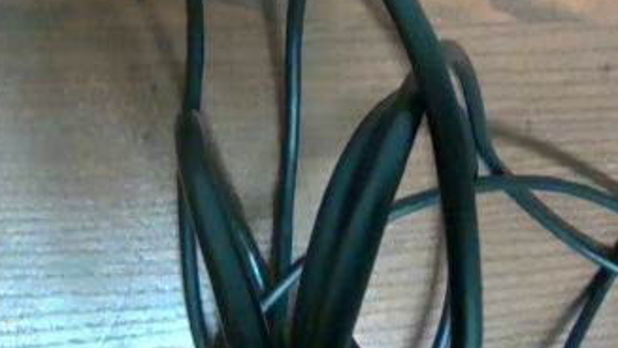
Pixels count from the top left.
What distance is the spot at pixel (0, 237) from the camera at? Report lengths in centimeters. Somewhere near 17.6 centimeters.
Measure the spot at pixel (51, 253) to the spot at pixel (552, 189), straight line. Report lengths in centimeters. About 16.8 centimeters apart.
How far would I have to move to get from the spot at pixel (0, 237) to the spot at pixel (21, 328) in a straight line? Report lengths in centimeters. Best guess: 2.8 centimeters.
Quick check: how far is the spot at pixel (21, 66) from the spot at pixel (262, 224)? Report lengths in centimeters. Straight line: 8.7 centimeters.
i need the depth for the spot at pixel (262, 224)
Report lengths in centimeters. It's roughly 19.7 centimeters from the lens.
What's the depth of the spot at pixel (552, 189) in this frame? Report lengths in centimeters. It's about 22.1 centimeters away.
